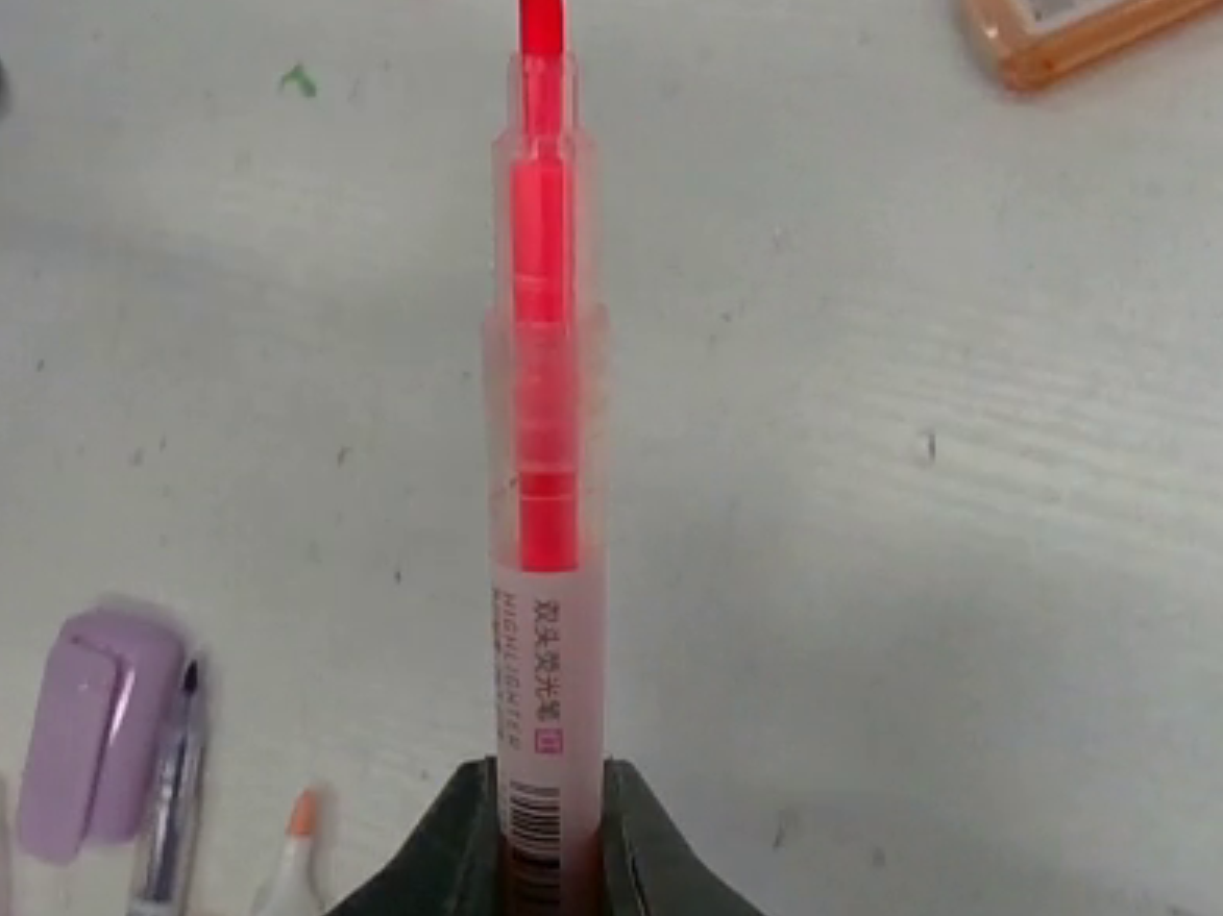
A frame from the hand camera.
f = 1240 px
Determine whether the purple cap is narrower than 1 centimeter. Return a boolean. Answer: False
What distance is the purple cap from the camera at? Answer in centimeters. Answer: 22.0
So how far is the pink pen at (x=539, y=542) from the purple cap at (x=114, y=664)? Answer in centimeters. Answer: 14.3
